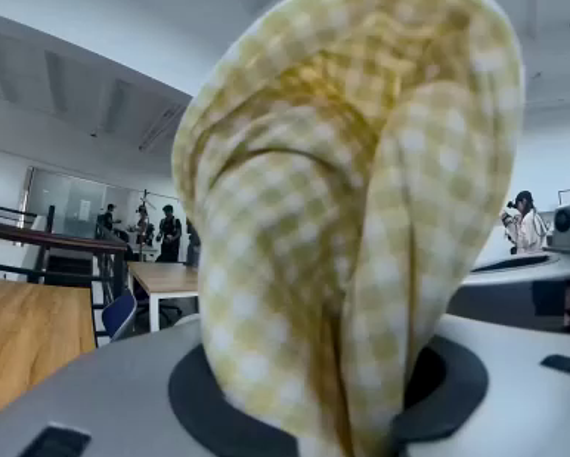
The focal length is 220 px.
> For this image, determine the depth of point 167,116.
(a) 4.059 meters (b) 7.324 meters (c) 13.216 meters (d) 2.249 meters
a
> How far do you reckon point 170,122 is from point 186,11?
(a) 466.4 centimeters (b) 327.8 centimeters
b
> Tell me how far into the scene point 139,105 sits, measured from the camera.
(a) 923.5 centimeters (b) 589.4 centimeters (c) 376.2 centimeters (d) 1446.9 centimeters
c
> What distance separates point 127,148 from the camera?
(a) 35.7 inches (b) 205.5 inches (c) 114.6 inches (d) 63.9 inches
b
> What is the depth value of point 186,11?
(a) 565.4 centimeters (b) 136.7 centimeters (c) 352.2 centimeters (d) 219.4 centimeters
b
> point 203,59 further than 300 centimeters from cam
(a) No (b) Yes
a
